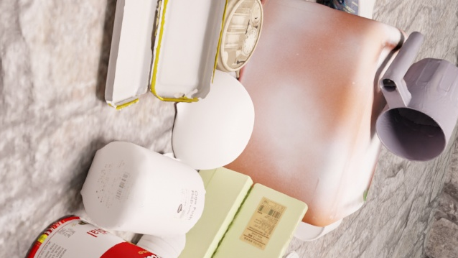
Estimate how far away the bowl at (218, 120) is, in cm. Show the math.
Edge pixels: (215, 72), (215, 168)
True size ≈ 10.6 cm
Apparent size = 168 - 72 = 96 px
Focal length ≈ 660 px
Distance = focal length · true size / apparent size = 660 · 10.6 / 96 = 72.9 cm
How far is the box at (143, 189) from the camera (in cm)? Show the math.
Edge pixels: (80, 192), (205, 191)
True size ≈ 11.8 cm
Apparent size = √((205 - 80)² + (192 - 191)²) = 125 px
Distance = focal length · true size / apparent size = 660 · 11.8 / 125 = 62.3 cm
